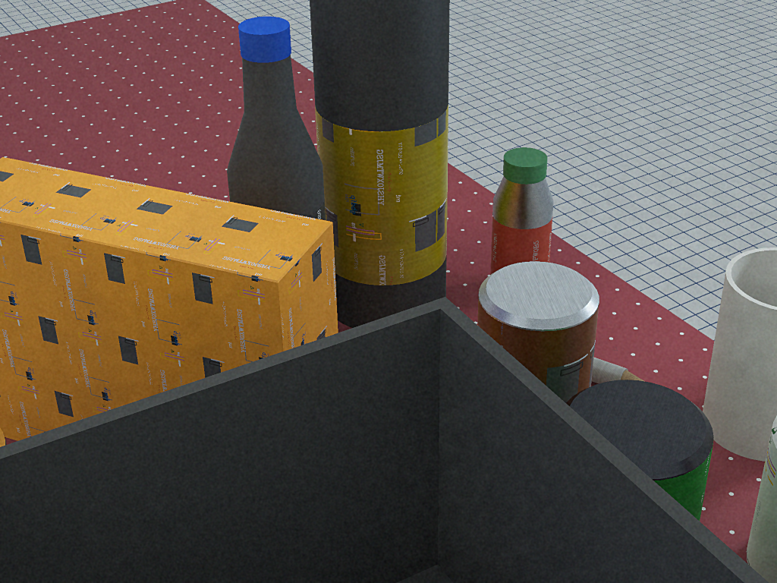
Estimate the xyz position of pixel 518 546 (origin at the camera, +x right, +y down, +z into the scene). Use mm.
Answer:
(60, 118, 549)

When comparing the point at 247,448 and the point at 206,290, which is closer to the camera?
the point at 247,448

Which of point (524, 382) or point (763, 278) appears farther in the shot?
point (763, 278)

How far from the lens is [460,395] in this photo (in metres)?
0.557

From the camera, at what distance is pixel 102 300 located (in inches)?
25.18

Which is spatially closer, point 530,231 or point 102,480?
point 102,480

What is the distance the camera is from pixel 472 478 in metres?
0.572

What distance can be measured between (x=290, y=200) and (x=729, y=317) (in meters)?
0.269

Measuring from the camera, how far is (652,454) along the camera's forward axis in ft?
1.810

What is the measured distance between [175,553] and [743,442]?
355mm

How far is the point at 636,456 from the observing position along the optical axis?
0.551 metres

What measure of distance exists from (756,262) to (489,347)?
10.27 inches

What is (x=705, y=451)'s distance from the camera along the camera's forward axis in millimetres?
556

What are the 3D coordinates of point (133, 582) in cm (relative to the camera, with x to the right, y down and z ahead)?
(-11.5, 13.1, 53.3)

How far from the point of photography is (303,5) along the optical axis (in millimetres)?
4005

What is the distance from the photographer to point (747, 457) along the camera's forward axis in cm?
71.3

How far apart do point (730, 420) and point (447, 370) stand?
23.3 cm
